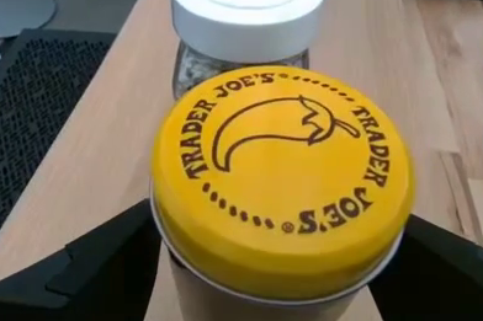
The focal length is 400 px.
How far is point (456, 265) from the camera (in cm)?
6.6
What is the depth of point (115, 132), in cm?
21.6
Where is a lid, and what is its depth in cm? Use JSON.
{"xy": [285, 183], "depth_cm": 6.7}
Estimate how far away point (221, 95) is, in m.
0.079
